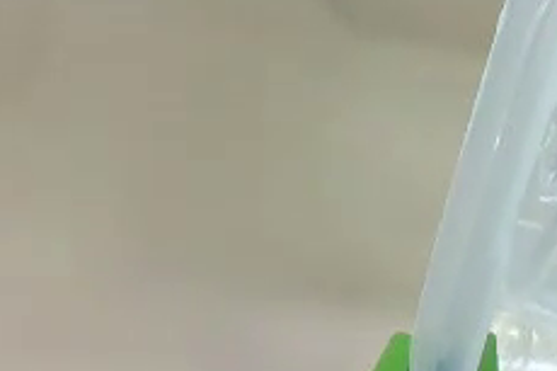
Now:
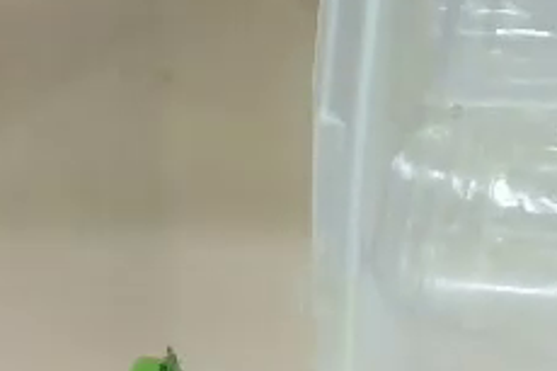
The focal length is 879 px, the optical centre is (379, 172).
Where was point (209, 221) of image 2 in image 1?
out of view
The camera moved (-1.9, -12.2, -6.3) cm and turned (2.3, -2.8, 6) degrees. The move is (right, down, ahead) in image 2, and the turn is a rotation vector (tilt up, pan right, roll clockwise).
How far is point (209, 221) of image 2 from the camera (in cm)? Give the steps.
In image 1: out of view, so can't triangulate
Depth by eye ≈ 33.0 cm
